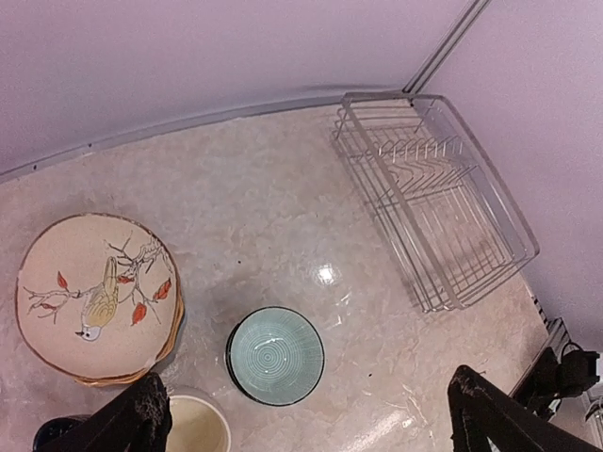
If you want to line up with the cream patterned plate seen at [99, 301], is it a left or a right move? left
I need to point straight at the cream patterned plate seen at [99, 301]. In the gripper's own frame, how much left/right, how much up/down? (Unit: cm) 22.7 to the left, then 12.9 down
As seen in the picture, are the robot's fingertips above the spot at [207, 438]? yes
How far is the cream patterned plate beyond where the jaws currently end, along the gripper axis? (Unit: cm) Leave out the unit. 18.9
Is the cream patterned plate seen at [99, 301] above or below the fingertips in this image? above
